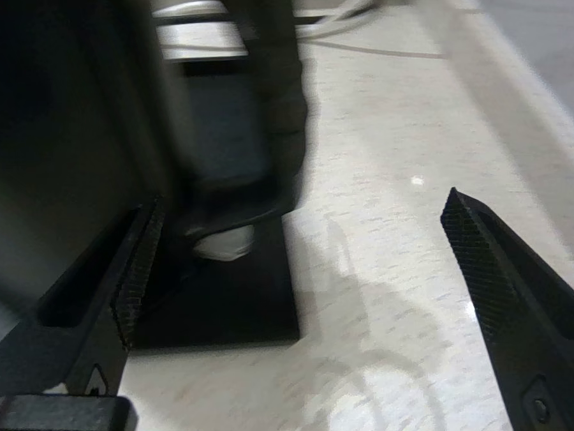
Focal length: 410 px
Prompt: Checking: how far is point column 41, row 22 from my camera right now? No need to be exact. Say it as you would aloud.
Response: four inches

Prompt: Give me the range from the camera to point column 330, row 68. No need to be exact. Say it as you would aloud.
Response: fourteen inches

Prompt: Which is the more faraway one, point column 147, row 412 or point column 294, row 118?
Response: point column 147, row 412

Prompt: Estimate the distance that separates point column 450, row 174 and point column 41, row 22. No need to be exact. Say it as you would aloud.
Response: eleven inches

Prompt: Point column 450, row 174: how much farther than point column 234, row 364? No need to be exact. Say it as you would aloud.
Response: three inches

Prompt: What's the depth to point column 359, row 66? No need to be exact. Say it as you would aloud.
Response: fourteen inches

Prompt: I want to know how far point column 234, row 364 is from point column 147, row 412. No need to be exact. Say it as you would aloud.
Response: two inches

